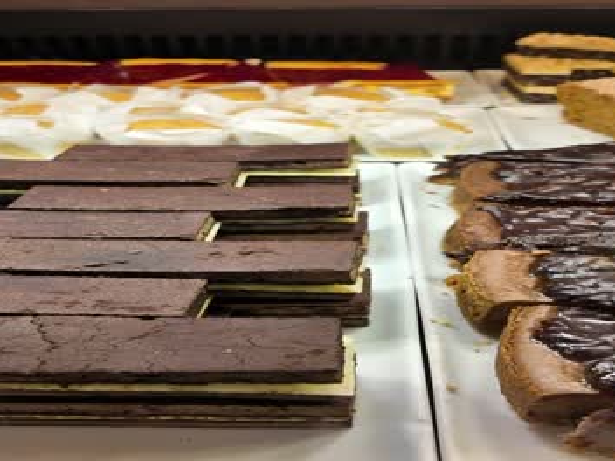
Query: Depth estimate for the rectangular pastry slice at (217, 203), please. [millimetres]
Result: About 481 millimetres
Query: Find the distance between the chocolate layered pastry at (193, 261) and the camera. [millimetres]
Result: About 441 millimetres
Query: What would the rectangular pastry slice at (217, 203) measure tip to tip? [millimetres]
Result: About 123 millimetres
